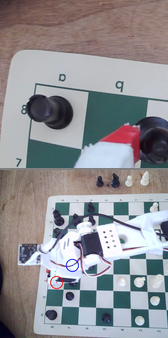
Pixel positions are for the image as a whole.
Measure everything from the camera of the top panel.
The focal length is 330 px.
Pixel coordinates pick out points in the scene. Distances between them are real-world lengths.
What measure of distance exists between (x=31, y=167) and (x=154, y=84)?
3.89 inches

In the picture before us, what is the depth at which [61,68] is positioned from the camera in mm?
211

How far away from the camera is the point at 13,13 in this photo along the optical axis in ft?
0.749

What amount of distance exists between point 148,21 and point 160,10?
0.035 ft

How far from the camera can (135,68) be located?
0.198 m

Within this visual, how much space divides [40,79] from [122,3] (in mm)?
74

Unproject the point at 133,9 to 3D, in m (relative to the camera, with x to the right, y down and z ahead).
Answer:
(0.032, -0.049, 0.206)

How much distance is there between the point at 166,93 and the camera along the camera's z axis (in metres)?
0.191

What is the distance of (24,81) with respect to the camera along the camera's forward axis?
21.6 cm

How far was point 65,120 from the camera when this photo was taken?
0.198 m

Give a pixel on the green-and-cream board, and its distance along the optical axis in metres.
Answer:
[155,73], 0.195 metres

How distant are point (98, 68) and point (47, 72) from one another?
0.115 ft

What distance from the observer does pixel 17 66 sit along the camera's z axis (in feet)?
0.719

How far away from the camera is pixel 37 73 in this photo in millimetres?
215

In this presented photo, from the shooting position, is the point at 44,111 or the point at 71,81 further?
the point at 71,81

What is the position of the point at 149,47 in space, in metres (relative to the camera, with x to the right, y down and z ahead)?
(0.041, -0.023, 0.199)
